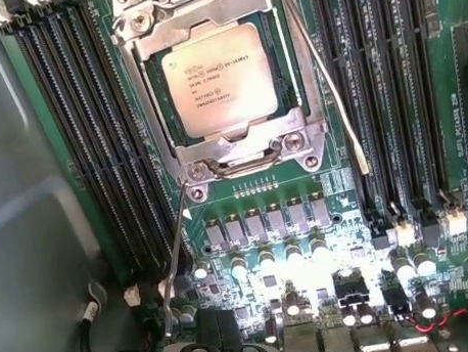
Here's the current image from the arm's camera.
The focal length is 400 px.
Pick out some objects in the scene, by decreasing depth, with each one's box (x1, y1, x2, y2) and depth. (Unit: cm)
silver cylindrical capacitor: [285, 292, 300, 316]; 21.4 cm
silver cylindrical capacitor: [193, 261, 209, 280]; 21.1 cm
silver cylindrical capacitor: [231, 257, 247, 281]; 20.6 cm
silver cylindrical capacitor: [259, 251, 275, 273]; 20.1 cm
silver cylindrical capacitor: [285, 245, 303, 266]; 19.6 cm
silver cylindrical capacitor: [414, 291, 437, 320]; 19.5 cm
black PCIe slot: [63, 5, 174, 255]; 19.3 cm
silver cylindrical capacitor: [392, 256, 416, 284]; 19.1 cm
silver cylindrical capacitor: [413, 252, 437, 277]; 18.9 cm
black PCIe slot: [15, 30, 140, 268]; 18.2 cm
black PCIe slot: [39, 14, 157, 264]; 17.9 cm

